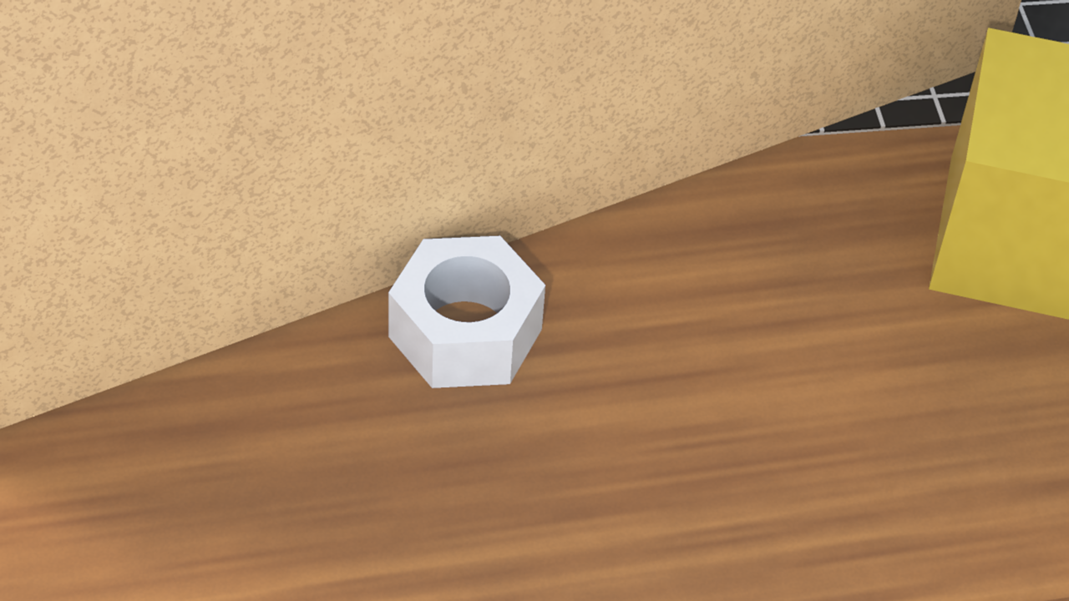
Q: Please tell me the depth of the nut at 470,280 as seen from the camera. Measure in centimeters.
A: 53.8 centimetres.
Q: How much distance separates the camera from the point at 477,338, in centimeters?
A: 51.5 centimetres.
Q: Does the gap between the lens and the point at 460,309 exceed 90 centimetres? Reply YES or NO.
A: NO.
Q: Guess how far the point at 195,78 is from the lens. Measure in centimeters.
A: 46.0 centimetres.
Q: What's the camera's distance to the point at 563,164, in centimeters?
A: 54.2 centimetres.
Q: Let me know the depth of the point at 742,8. Measure in centimeters.
A: 53.2 centimetres.
